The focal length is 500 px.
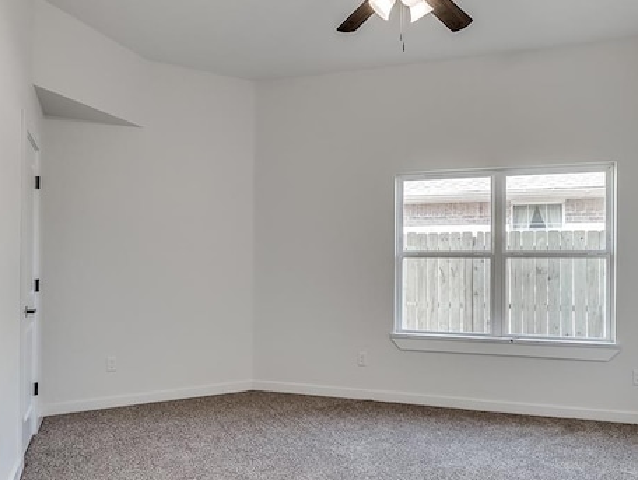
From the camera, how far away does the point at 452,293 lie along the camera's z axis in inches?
159

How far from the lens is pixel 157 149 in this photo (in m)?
4.32

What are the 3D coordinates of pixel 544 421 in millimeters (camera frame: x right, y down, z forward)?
(1650, 1328, 3511)

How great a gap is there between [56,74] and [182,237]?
1519 millimetres

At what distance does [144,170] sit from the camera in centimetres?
428

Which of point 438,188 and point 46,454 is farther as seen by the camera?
point 438,188

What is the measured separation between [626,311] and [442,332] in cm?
136

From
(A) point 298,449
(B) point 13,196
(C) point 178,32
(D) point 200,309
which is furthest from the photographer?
(D) point 200,309

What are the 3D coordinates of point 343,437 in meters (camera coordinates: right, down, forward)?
(0.17, 1.31, 3.32)

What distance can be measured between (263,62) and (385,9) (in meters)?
1.89

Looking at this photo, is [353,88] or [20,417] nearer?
[20,417]

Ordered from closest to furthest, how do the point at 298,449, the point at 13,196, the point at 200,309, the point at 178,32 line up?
the point at 13,196 → the point at 298,449 → the point at 178,32 → the point at 200,309

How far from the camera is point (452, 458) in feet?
9.58

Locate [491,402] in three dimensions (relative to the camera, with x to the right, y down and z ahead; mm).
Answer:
(1354, 1269, 3798)

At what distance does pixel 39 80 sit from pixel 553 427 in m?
4.12

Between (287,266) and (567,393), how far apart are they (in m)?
2.48

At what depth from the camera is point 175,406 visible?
13.4 feet

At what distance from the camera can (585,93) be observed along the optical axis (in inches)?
142

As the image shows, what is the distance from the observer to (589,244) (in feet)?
12.0

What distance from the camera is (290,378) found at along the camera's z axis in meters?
4.44

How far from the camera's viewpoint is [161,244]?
4.32 metres

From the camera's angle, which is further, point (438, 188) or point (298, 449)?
point (438, 188)

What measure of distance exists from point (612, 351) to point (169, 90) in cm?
407
